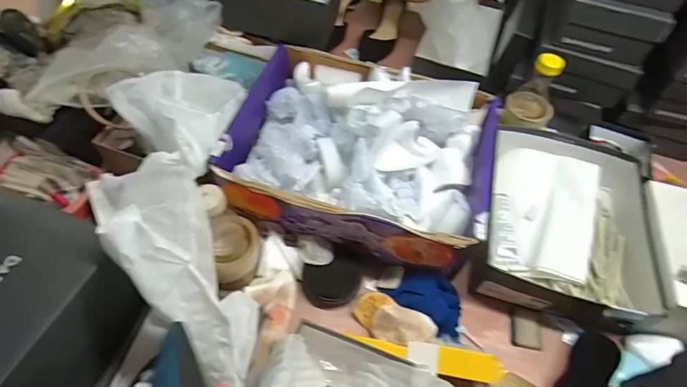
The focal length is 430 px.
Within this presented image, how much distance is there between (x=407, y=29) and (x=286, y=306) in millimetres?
714

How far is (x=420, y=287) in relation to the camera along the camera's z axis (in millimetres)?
664

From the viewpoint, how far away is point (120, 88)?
63.9 cm

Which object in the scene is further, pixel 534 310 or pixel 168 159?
pixel 534 310

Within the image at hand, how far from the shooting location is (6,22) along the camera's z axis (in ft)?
2.325

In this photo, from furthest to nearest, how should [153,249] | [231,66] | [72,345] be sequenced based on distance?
1. [231,66]
2. [72,345]
3. [153,249]

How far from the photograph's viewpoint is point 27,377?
44.7cm

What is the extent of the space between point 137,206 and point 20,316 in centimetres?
15.7

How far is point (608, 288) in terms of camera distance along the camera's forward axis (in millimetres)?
678

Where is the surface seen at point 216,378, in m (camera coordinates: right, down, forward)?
(-0.150, 0.218, 0.517)

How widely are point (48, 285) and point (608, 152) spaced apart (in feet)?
2.931

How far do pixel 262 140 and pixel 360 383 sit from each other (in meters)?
0.381

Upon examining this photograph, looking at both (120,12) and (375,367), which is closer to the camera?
(375,367)

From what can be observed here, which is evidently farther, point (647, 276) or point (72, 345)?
point (647, 276)

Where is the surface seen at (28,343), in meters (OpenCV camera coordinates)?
(-0.315, 0.150, 0.438)

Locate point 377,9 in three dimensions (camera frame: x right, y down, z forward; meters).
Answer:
(0.085, -0.463, 1.086)

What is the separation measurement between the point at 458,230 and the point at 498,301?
141 mm

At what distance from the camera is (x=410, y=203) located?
2.288 ft

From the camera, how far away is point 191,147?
0.602m

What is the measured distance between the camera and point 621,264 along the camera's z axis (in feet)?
2.329

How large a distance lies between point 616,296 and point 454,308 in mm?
258

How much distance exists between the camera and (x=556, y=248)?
70.6cm

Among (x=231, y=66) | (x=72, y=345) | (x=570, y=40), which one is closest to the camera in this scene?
(x=72, y=345)
